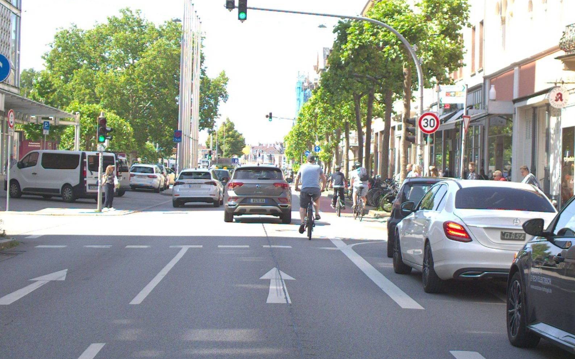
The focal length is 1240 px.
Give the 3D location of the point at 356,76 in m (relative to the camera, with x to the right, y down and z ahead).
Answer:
(3.12, -4.59, 55.97)

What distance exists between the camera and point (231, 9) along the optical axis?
122 feet

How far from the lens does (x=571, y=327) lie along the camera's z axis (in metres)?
9.50

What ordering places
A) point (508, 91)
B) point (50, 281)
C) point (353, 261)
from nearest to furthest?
point (50, 281)
point (353, 261)
point (508, 91)

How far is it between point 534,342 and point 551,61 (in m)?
35.1

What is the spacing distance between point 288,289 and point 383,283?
1.94m

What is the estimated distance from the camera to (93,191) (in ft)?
151

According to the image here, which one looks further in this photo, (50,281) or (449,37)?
(449,37)

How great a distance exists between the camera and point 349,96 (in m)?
63.7

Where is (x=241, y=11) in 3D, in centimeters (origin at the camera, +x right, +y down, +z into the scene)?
(-139, -506, 3756)

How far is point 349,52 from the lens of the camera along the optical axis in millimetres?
52316

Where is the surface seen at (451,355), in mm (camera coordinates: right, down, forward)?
(1351, 1442, 10229)

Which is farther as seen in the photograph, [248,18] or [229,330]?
[248,18]

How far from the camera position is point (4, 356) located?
9.77 meters

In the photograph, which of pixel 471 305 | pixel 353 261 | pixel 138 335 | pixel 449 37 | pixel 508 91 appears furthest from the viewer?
pixel 508 91

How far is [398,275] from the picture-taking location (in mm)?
17991

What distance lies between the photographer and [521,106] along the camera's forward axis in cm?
4794

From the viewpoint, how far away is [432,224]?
16180mm

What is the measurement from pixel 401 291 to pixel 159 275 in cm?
354

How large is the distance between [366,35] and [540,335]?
32382 millimetres

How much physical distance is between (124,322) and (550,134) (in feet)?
116

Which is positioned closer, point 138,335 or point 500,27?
point 138,335

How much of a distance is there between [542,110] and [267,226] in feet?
64.7
